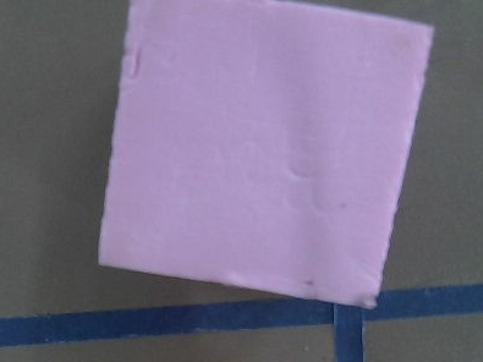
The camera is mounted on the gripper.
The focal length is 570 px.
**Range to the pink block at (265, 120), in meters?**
About 0.117 m

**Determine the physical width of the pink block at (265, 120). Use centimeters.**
About 6.1 cm

